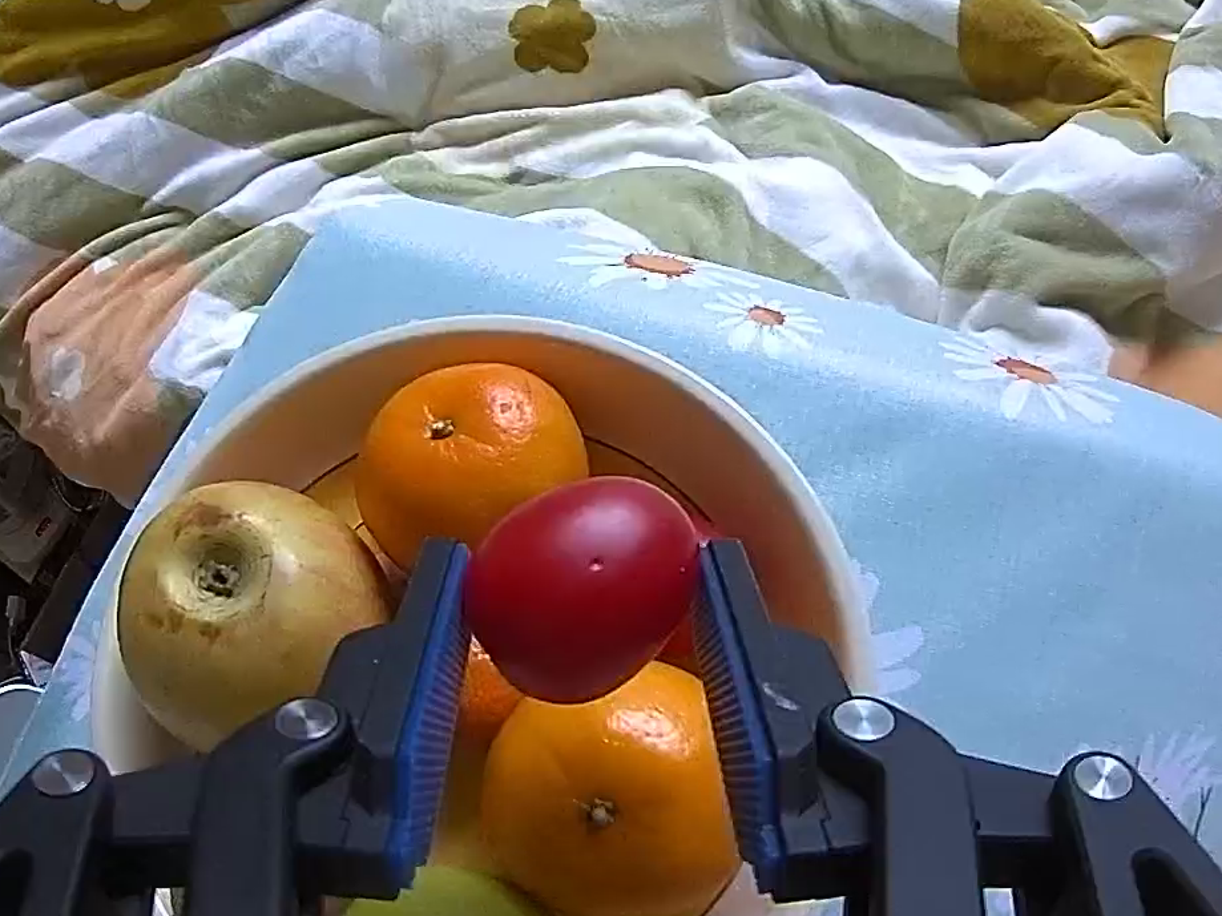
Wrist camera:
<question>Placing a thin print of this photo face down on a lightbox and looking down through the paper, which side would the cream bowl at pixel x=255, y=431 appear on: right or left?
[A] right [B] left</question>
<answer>A</answer>
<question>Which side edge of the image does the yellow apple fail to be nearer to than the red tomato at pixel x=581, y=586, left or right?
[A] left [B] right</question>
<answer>B</answer>
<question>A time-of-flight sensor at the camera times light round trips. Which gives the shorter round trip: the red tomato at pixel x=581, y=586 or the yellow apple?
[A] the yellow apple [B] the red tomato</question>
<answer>B</answer>
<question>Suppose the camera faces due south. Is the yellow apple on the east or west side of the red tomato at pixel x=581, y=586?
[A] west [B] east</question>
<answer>B</answer>
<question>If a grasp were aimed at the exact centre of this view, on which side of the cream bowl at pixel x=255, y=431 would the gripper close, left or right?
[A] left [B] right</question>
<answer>B</answer>
